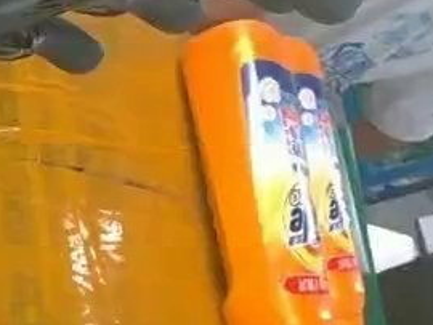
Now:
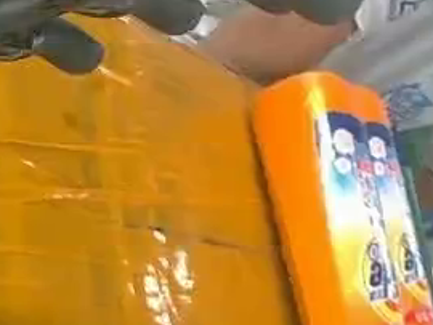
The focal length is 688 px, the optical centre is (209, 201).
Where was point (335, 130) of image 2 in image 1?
[262, 78]
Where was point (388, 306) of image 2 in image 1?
[308, 251]
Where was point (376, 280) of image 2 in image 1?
[296, 226]
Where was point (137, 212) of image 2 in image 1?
[55, 150]
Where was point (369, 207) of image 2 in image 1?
[293, 154]
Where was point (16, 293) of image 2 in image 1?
out of view
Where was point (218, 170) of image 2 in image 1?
[145, 115]
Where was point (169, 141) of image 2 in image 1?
[92, 84]
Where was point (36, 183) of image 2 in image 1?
out of view
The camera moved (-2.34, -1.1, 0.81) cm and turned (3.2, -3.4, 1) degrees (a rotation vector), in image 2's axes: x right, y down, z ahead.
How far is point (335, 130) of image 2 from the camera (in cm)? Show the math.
In image 1: (262, 78)
Lens distortion: small
With the camera's turn undone = (262, 78) rotated by (-3.2, 3.4, -1) degrees = (301, 115)
Shift in x = 301 - 335 = -34 px
Pixels from centre = 301 - 209 = 92 px
Depth = (focal length · move right - pixels from centre · move ahead) / shift = (688 · (-2.34) - 92 · 0.81) / (-34) = (-1609.92 - 74.52) / (-34) = -1684.44 / (-34) = 49.5 cm
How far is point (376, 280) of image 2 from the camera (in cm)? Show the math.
In image 1: (296, 226)
Lens distortion: small
With the camera's turn undone = (296, 226) rotated by (-3.2, 3.4, -1) degrees = (339, 263)
Shift in x = 339 - 376 = -37 px
Pixels from centre = 339 - 209 = 130 px
Depth = (focal length · move right - pixels from centre · move ahead) / shift = (688 · (-2.34) - 130 · 0.81) / (-37) = (-1609.92 - 105.3) / (-37) = -1715.22 / (-37) = 46.4 cm
